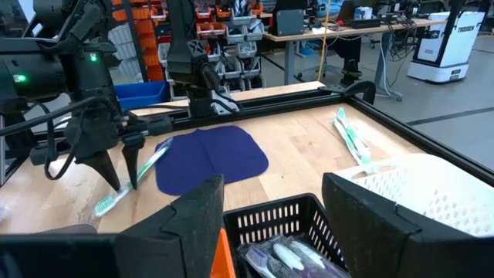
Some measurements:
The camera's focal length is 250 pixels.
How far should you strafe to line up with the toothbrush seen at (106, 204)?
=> Left 0.221 metres.
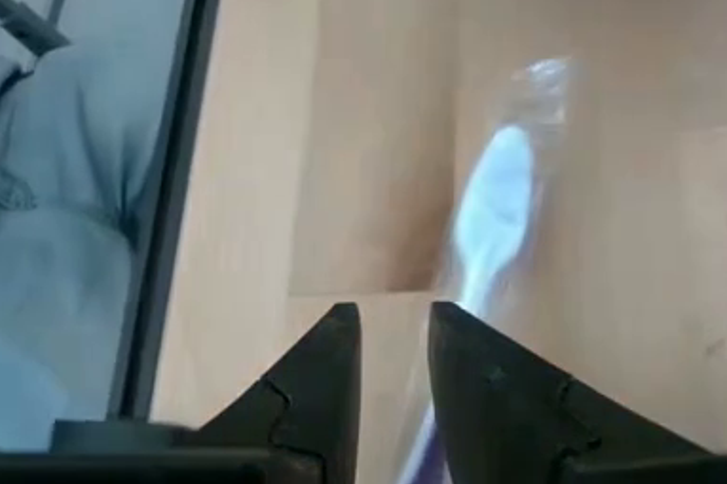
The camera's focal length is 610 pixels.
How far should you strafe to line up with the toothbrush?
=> Right 0.027 metres.
